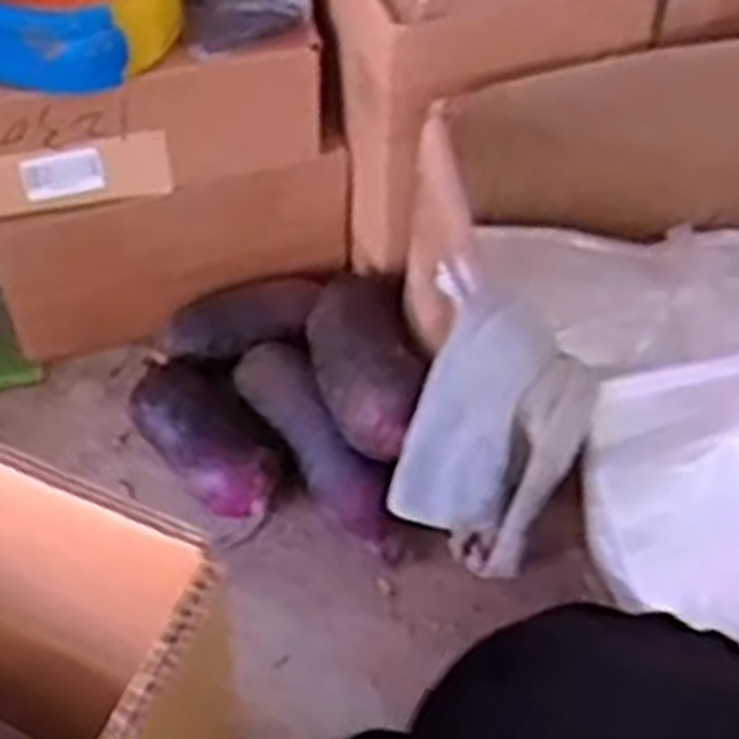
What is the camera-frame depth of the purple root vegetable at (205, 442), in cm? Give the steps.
Edges: (145, 368), (271, 510)
Real size across the view ≈ 13.0 cm
Size in the image = √((271 − 145)² + (510 − 368)²) = 190 px
Focal length ≈ 1240 px
Distance from the camera = focal length × real size ÷ size in the image = 1240 × 13.0 ÷ 190 = 84.8 cm
